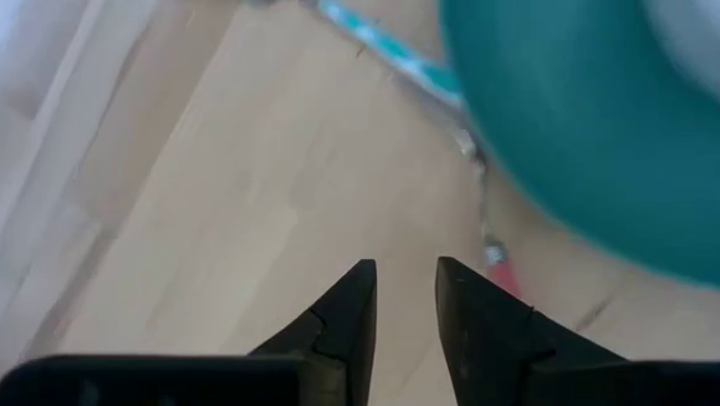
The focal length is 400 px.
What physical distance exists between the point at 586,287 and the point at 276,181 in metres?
0.162

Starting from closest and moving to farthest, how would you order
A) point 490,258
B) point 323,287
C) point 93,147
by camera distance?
point 490,258
point 323,287
point 93,147

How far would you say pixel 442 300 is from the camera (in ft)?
0.282

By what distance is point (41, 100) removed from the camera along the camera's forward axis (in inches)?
10.14

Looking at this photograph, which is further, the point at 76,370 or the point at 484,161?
the point at 484,161

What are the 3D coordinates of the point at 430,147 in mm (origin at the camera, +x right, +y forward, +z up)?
(35, 199, 27)

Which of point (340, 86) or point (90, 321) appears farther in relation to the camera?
point (90, 321)

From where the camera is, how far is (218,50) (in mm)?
227

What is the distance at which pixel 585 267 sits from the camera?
183 millimetres

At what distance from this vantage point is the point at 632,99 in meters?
0.169

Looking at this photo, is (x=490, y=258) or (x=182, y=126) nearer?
(x=490, y=258)

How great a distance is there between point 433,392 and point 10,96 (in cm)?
32.1

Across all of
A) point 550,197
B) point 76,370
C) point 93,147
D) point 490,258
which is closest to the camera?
point 76,370

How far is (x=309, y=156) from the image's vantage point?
0.704 ft

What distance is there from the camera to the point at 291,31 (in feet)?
0.709

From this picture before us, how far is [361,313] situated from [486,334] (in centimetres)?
2.2

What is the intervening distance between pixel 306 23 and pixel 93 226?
180 mm

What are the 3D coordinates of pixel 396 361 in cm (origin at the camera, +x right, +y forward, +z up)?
(1.8, 20.5, -8.1)

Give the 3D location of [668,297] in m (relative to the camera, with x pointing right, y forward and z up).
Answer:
(0.136, 0.175, -0.041)

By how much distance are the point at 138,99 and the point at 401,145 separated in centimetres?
16.1

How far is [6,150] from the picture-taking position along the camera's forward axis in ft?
0.871

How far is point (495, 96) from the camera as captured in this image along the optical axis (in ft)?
0.568

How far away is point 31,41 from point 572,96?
0.321m
